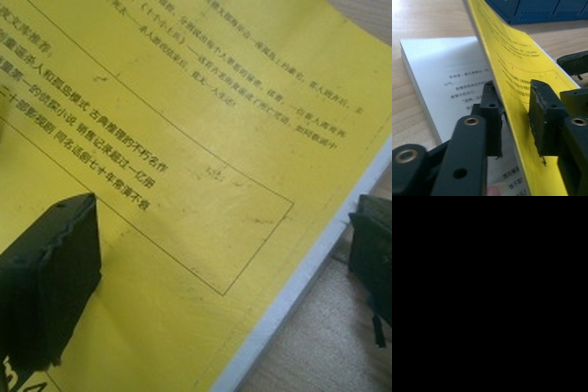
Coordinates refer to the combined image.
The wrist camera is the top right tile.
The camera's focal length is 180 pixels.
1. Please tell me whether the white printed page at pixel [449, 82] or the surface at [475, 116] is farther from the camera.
the white printed page at pixel [449, 82]
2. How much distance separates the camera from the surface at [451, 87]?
approx. 5.5 inches
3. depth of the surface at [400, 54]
approx. 6.7 inches
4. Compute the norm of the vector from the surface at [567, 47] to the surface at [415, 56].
approx. 8.4 inches
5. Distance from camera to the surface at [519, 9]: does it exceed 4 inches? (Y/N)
Y
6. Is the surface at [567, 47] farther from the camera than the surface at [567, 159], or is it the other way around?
the surface at [567, 47]
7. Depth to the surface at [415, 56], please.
approx. 5.9 inches
